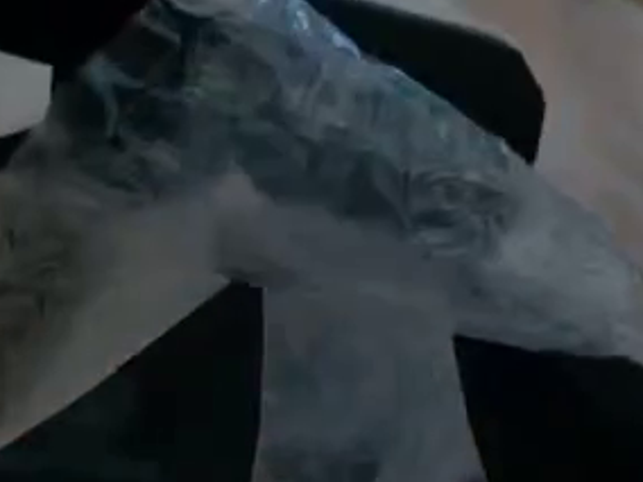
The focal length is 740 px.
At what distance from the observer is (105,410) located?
0.066m

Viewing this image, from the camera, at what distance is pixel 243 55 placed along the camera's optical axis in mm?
100

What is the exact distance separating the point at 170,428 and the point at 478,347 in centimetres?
4.6

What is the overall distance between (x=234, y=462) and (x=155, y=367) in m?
0.016

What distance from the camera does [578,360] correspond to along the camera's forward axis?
80mm

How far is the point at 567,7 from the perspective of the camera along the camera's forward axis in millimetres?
455

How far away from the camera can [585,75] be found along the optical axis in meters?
0.421

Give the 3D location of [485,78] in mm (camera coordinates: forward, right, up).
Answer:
(105, 23, 23)

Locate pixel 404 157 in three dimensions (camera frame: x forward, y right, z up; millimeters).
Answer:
(97, 11, 11)

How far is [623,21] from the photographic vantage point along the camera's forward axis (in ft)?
1.496

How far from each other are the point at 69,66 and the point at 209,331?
0.064 meters

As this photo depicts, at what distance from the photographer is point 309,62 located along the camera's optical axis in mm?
99

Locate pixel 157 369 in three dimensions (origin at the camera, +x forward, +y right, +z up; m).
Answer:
(0.075, -0.017, -0.013)

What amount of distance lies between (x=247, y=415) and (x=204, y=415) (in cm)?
2.2

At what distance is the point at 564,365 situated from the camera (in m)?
0.078

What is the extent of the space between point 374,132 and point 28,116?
0.886ft

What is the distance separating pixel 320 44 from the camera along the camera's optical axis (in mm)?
99
